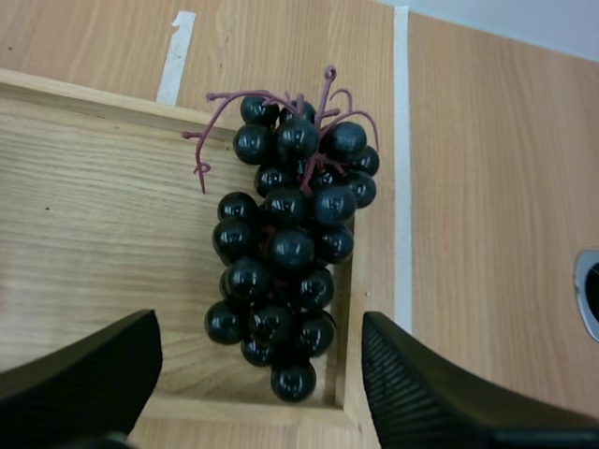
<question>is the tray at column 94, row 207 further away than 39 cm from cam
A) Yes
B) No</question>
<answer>B</answer>
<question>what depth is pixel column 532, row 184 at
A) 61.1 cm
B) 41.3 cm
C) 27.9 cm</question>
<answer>C</answer>
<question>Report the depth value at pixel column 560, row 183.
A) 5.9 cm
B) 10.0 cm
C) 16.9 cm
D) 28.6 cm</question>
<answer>D</answer>
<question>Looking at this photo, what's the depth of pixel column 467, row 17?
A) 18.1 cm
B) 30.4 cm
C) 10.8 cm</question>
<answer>B</answer>
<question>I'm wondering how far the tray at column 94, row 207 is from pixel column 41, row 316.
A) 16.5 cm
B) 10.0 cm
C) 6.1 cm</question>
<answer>C</answer>
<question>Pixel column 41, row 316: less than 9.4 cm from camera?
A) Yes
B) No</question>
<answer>B</answer>
